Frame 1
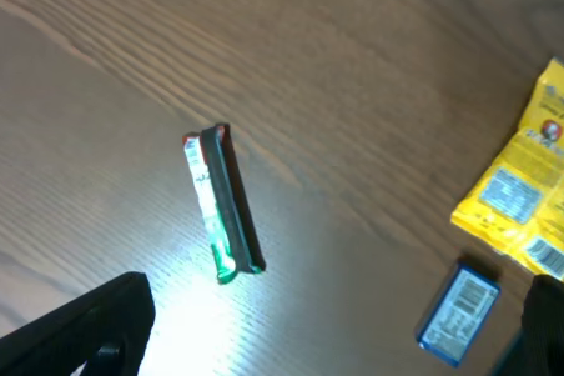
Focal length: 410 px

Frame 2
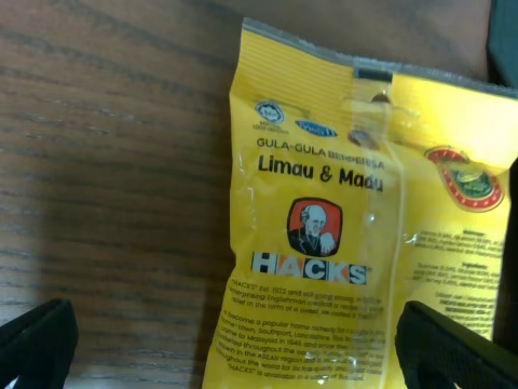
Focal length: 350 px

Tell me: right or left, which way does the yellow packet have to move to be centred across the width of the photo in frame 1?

left

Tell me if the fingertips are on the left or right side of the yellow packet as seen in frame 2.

left

